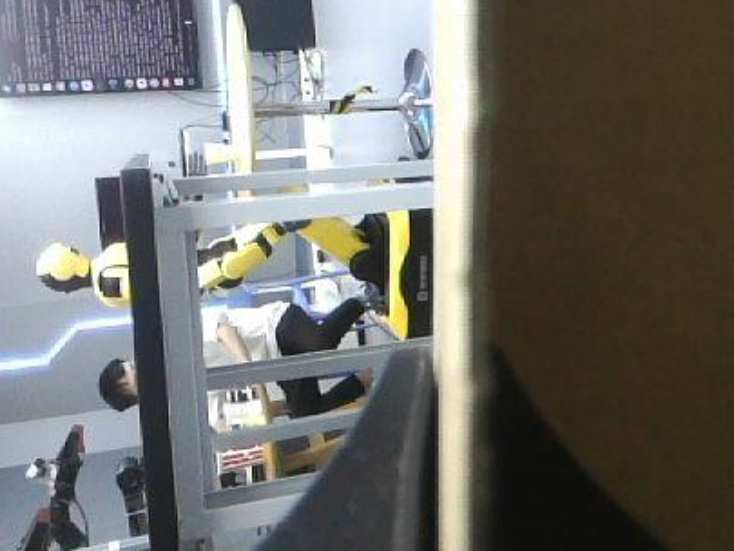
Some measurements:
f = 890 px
Q1. Find the depth of the spot at (481, 377). I need it in metres. Round it. Digits only.
A1. 0.1

Q2. Find the depth of the spot at (316, 334). I need it in metres. Round it. Digits only.
A2. 3.3

Q3. Find the depth of the spot at (261, 202). I need it in metres. Round it. Digits only.
A3. 1.5

Q4. Find the depth of the spot at (421, 303). I need it in metres. Round it. Digits only.
A4. 2.8

Q5. Find the depth of the spot at (270, 249). I need it in metres. Round it. Digits only.
A5. 2.8

Q6. Find the depth of the spot at (107, 17). I need it in metres. Round it. Digits only.
A6. 4.3

Q7. Work out how far the spot at (100, 120) is from the camera's viewpoint. I need it in metres. Round it. Digits only.
A7. 4.4

